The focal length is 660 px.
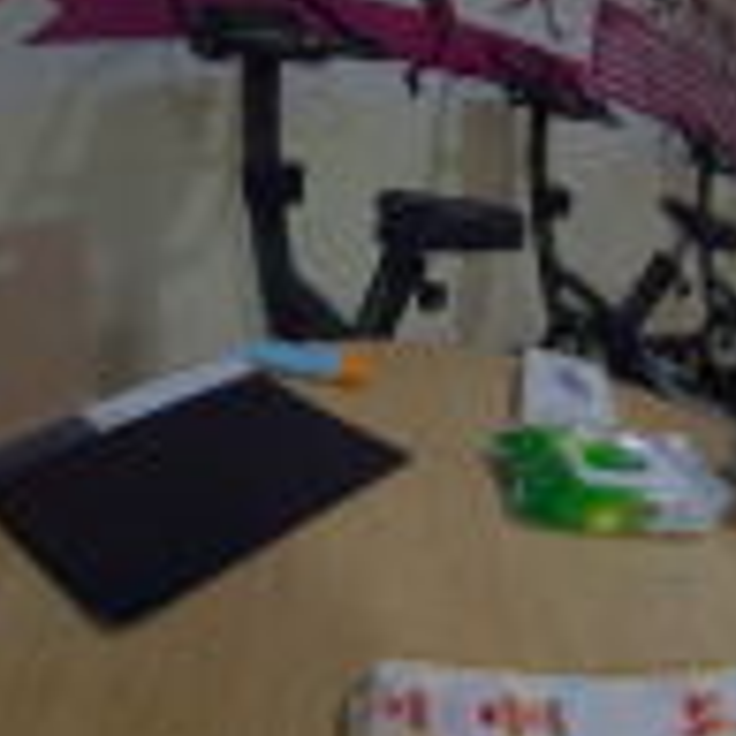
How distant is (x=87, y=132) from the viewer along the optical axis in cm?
168.0

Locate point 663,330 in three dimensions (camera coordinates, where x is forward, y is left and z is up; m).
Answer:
(3.613, -1.704, 0.300)

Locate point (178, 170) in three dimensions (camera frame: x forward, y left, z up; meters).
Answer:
(1.887, 0.549, 0.618)

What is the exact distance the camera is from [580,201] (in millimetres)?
2880

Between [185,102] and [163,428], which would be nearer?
[163,428]

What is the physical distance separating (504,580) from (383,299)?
0.937 m

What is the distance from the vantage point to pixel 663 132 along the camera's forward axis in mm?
3010

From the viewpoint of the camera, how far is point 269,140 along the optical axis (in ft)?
5.228

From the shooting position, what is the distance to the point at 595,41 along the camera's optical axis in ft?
8.379

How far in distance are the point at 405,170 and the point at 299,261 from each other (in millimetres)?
515

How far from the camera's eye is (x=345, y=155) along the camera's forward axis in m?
2.184

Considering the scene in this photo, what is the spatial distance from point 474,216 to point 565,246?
1960mm

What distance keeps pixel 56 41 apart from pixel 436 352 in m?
1.449

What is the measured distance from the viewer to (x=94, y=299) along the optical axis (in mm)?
1887

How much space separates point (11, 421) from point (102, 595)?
0.992m

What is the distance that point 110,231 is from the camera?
6.038 feet

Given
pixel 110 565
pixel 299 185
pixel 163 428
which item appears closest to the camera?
pixel 110 565

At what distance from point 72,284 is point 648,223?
2.874m

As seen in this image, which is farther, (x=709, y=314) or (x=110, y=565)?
(x=709, y=314)

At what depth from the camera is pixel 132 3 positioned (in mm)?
1578

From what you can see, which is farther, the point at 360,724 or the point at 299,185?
the point at 299,185

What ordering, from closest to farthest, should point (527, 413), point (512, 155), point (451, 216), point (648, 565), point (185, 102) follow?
point (648, 565) < point (527, 413) < point (451, 216) < point (185, 102) < point (512, 155)

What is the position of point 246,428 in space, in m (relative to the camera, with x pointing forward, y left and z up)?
(0.596, 0.110, -0.053)
